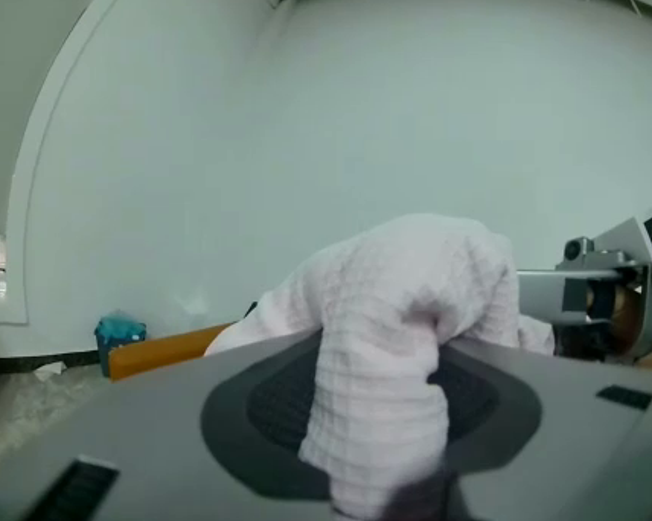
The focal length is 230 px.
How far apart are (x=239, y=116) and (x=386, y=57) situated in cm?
96.2

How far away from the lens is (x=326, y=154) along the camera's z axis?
99.1 centimetres

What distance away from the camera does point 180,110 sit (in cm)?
103.6

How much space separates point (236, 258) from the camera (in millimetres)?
1269

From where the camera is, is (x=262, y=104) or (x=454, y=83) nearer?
(x=454, y=83)

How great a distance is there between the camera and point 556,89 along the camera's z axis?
1.543 ft

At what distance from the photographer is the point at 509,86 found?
57.2 cm

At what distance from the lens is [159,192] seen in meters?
1.14

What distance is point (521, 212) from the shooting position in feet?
2.07

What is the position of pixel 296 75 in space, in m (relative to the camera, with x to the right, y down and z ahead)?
(-0.213, -1.051, 1.070)

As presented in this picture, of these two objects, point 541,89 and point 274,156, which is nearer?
point 541,89

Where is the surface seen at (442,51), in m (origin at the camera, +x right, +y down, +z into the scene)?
(0.507, -0.942, 0.682)

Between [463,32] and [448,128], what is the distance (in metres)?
0.56

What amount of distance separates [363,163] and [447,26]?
84.8 centimetres

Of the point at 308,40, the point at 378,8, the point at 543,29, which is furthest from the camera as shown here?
the point at 308,40

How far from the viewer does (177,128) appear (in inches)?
42.26

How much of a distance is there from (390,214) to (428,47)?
2.745ft
